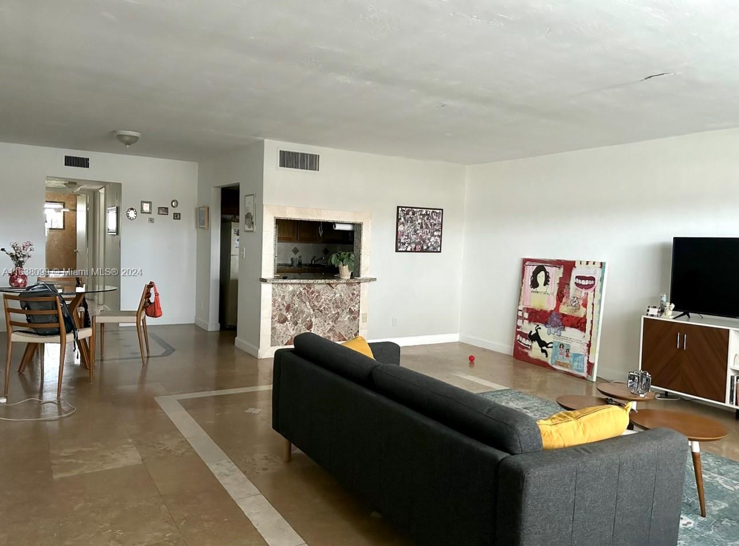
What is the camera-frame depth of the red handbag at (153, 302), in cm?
620.7
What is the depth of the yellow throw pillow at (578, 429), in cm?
220.7
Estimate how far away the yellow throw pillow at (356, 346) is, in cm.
355.7
